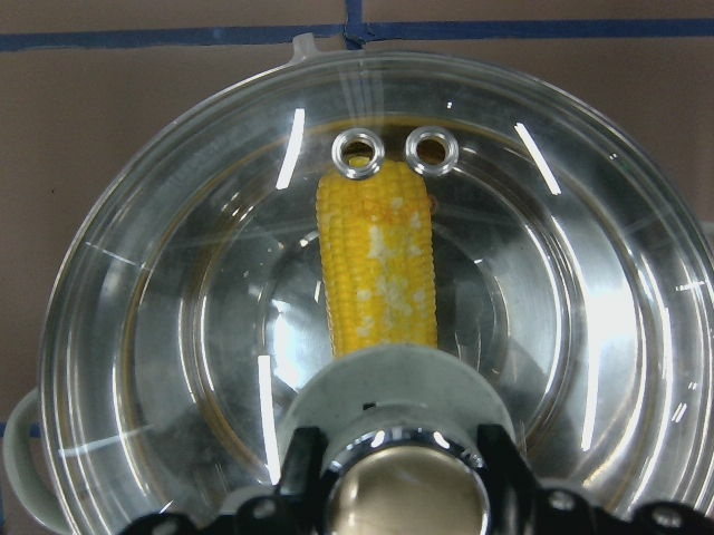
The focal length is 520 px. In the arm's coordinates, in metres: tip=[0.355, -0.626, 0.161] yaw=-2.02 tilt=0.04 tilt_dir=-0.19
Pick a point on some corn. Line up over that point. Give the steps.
Corn: pixel (373, 220)
Going straight down, the gripper lands at: (397, 454)
Error right in the picture ≈ -0.004 m
Error up in the picture ≈ 0.073 m
Picture right, in the arm's axes = (cos(yaw), sin(yaw)) = (cos(-2.02), sin(-2.02)) = (-0.434, -0.901)
Picture up, in the arm's axes = (-sin(yaw), cos(yaw)) = (0.901, -0.434)
Move = error right × picture right + error up × picture up = -0.004 × (-0.434, -0.901) + 0.073 × (0.901, -0.434) = (0.068, -0.028) m
Goal = tip + move = (0.355, -0.626) + (0.068, -0.028) = (0.423, -0.654) m
Distance to move = √(0.068² + (-0.028)²) = 0.074 m
Lined up to begin with (within 0.02 m)? 0.074 ≥ 0.02, so no
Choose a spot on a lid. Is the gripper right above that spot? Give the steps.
Lid: pixel (573, 266)
Going straight down, the gripper lands at: (397, 454)
Error right in the picture ≈ 0.089 m
Error up in the picture ≈ 0.050 m
Picture right, in the arm's axes = (cos(yaw), sin(yaw)) = (cos(-2.02), sin(-2.02)) = (-0.434, -0.901)
Picture up, in the arm's axes = (-sin(yaw), cos(yaw)) = (0.901, -0.434)
Move = error right × picture right + error up × picture up = 0.089 × (-0.434, -0.901) + 0.050 × (0.901, -0.434) = (0.006, -0.102) m
Goal = tip + move = (0.355, -0.626) + (0.006, -0.102) = (0.361, -0.728) m
Distance to move = √(0.006² + (-0.102)²) = 0.102 m
Lined up (within 0.02 m)? 0.102 ≥ 0.02, so no
